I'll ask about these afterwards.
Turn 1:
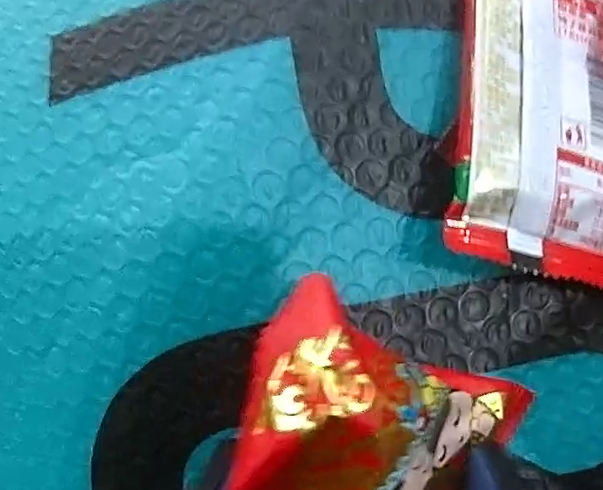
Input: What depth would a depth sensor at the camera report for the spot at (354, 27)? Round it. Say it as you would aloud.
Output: Fifteen centimetres
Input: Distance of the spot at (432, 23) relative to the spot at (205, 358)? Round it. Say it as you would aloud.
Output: Twelve centimetres
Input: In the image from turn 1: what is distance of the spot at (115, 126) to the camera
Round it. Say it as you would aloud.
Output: Fourteen centimetres
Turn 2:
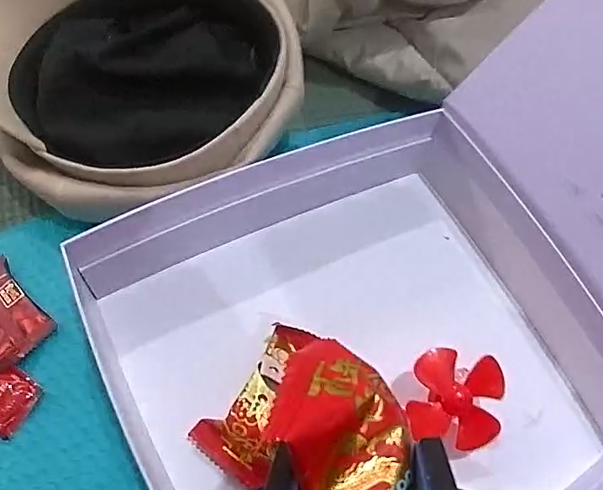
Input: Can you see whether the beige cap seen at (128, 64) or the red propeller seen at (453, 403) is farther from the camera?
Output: The beige cap
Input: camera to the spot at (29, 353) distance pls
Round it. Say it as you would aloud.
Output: Twenty-five centimetres
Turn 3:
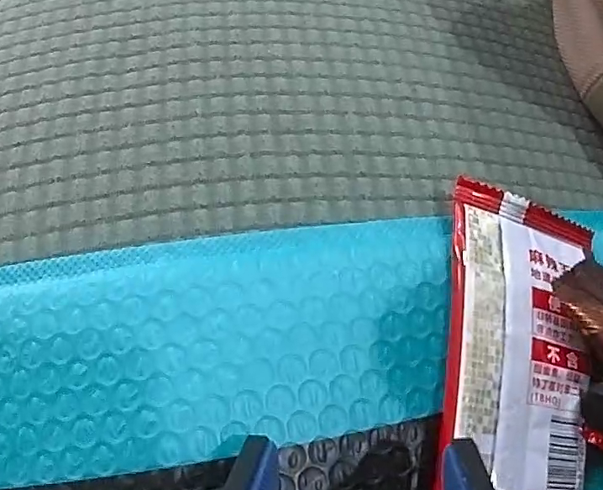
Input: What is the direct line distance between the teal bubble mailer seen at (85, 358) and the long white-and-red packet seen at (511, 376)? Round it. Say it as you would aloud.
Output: Twelve centimetres
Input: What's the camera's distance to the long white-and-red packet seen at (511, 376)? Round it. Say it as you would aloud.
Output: Fourteen centimetres
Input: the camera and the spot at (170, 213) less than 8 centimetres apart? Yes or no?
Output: No
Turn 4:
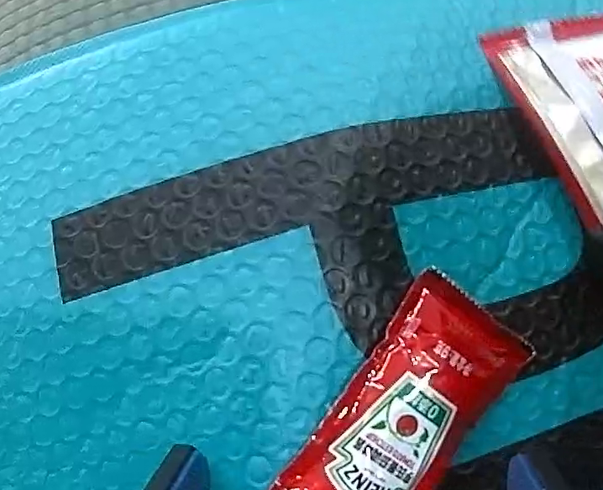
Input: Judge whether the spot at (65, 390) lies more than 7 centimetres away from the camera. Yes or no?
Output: Yes
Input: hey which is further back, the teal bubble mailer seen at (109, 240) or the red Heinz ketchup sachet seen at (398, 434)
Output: The teal bubble mailer
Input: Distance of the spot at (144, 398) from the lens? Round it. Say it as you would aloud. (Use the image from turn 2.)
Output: Twenty-five centimetres
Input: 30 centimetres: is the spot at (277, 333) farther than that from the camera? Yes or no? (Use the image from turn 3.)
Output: No
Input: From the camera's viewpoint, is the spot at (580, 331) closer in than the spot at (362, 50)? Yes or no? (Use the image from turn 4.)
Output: Yes
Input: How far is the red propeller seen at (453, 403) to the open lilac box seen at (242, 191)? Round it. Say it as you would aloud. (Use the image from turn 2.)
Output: Fifteen centimetres
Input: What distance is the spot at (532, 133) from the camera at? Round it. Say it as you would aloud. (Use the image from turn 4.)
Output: Fifteen centimetres
